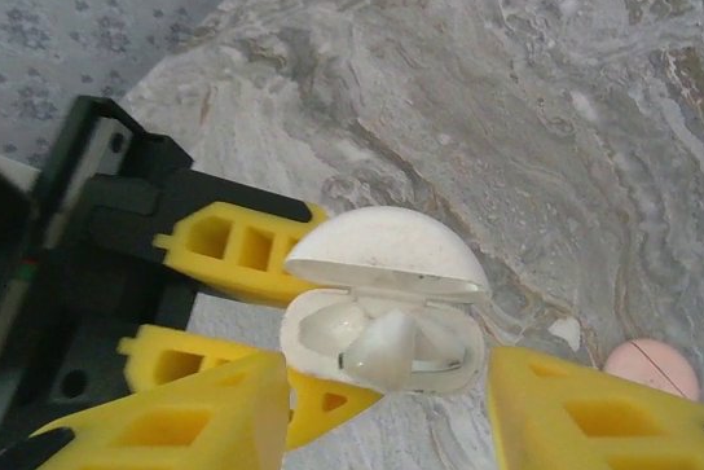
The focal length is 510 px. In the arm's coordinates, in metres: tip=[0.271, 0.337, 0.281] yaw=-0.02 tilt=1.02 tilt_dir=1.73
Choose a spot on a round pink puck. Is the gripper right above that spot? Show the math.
Round pink puck: pixel (650, 365)
Going straight down, the gripper lands at: (404, 384)
Error right in the picture ≈ 0.087 m
Error up in the picture ≈ 0.042 m
Picture right, in the arm's axes = (cos(yaw), sin(yaw)) = (cos(-0.02), sin(-0.02)) = (1.000, -0.020)
Picture up, in the arm's axes = (-sin(yaw), cos(yaw)) = (0.020, 1.000)
Move = error right · picture right + error up · picture up = 0.087 · (1.000, -0.020) + 0.042 · (0.020, 1.000) = (0.088, 0.040) m
Target = tip + move = (0.271, 0.337) + (0.088, 0.040) = (0.359, 0.377) m
Distance to move = √(0.088² + 0.040²) = 0.097 m
Lined up (within 0.02 m)? 0.097 ≥ 0.02, so no
